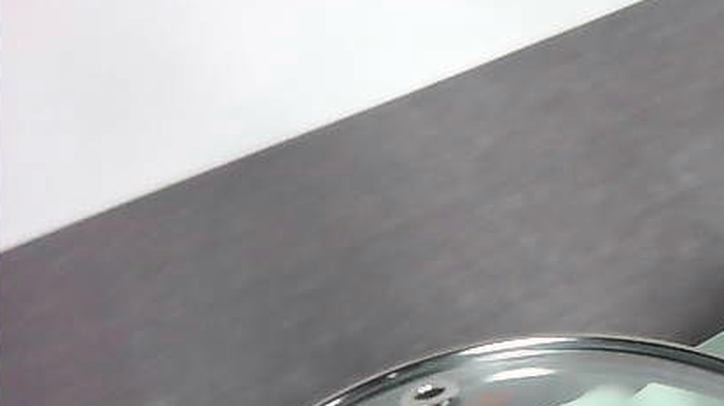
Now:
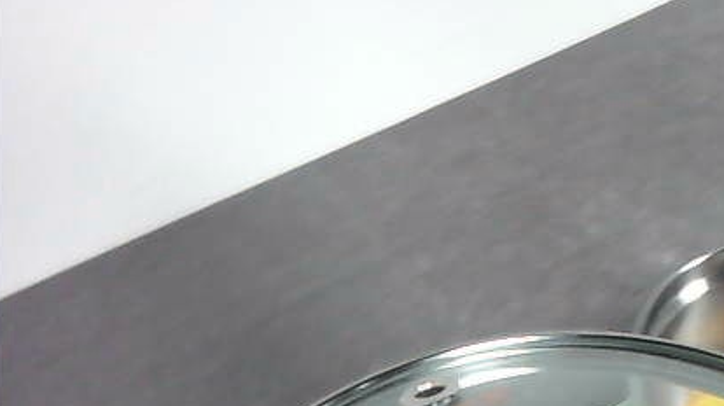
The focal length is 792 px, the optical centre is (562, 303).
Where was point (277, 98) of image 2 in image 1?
[377, 27]
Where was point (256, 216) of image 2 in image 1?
[351, 144]
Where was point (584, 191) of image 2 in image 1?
[678, 138]
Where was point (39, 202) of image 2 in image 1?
[148, 116]
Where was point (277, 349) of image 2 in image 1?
[370, 275]
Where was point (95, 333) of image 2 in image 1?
[197, 248]
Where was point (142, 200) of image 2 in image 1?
[244, 121]
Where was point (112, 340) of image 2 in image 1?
[213, 256]
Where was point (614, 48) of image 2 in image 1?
out of view
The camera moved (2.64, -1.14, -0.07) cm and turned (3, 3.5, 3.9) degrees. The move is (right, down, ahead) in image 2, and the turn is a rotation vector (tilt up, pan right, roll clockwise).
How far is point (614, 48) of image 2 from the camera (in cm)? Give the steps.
Same point in image 1: out of view, so can't triangulate
Estimated depth ≈ 77.6 cm
